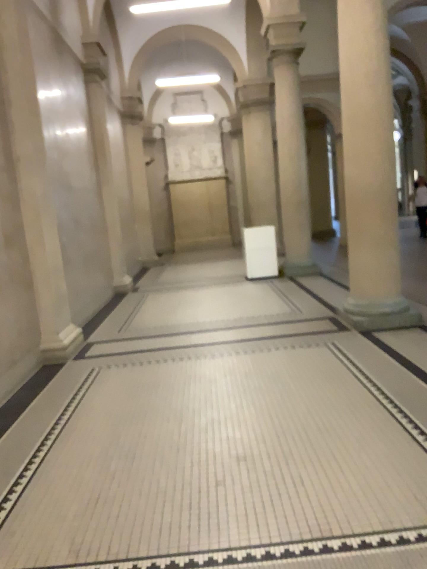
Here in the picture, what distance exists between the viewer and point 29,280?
4.83 meters

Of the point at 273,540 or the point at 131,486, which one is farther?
the point at 131,486

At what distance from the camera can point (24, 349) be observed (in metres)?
4.61

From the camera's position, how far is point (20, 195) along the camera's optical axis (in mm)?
4805

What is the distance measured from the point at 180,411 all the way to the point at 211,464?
2.63 feet

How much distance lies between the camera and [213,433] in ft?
10.2

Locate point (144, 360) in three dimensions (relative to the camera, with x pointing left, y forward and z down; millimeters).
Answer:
(695, 4797, 769)

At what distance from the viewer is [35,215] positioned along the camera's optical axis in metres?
4.98

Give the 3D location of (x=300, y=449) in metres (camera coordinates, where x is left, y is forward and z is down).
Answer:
(-0.50, 2.80, 0.97)

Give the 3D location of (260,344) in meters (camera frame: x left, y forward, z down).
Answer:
(-0.47, 4.95, 0.63)

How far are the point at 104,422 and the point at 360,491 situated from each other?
6.04 ft

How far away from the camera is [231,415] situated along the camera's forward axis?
334cm

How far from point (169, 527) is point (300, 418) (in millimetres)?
1272

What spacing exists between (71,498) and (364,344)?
10.1 ft

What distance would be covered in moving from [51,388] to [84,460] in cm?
145

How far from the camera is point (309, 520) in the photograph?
7.13 feet

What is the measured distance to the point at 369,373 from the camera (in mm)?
3869

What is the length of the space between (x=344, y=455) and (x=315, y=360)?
168 cm

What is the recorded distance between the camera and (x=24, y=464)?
115 inches
